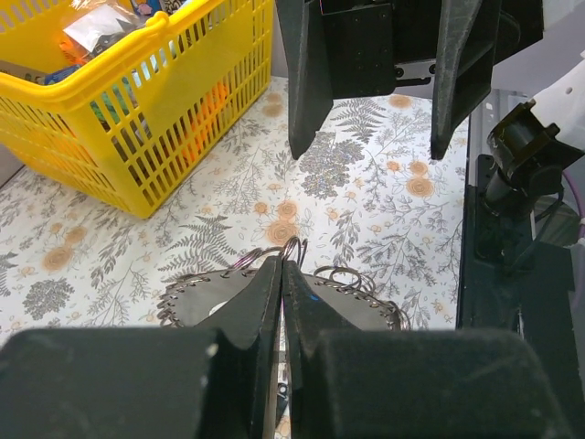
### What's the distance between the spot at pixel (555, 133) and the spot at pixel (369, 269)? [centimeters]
24.8 centimeters

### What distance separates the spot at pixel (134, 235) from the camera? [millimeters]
511 millimeters

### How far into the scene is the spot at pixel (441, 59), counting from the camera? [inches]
5.8 inches

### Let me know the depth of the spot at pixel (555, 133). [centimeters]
36.9 centimeters

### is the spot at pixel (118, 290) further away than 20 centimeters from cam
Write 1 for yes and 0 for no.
1

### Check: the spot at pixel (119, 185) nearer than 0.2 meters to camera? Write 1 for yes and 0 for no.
0

